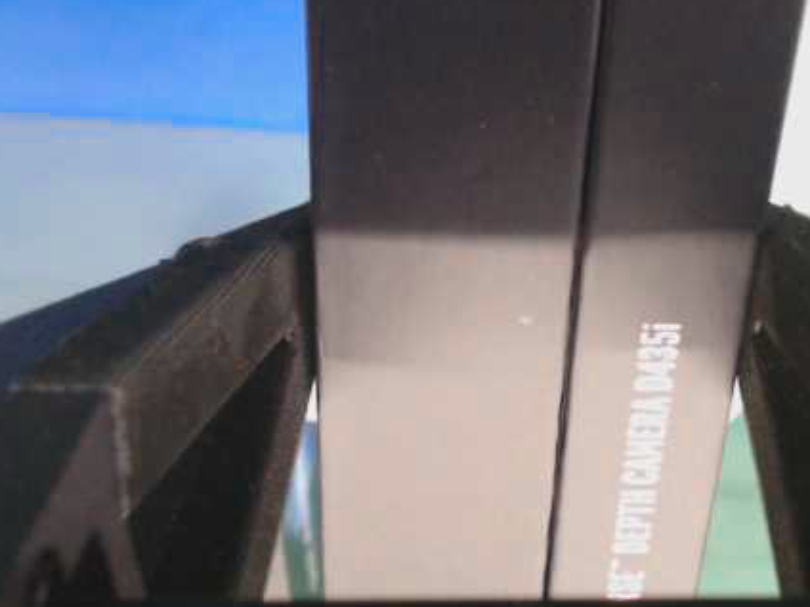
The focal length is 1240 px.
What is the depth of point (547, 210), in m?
0.123
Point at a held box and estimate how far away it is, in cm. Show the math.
Pixel: (558, 195)
Endpoints: (312, 157), (774, 157)
Size in the image = 774 - 312 = 462 px
Actual size ≈ 4.5 cm
Depth = focal length · actual size / size in the image = 1240 · 4.5 / 462 = 12.1 cm
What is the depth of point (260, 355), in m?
0.126
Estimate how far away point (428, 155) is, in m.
0.119
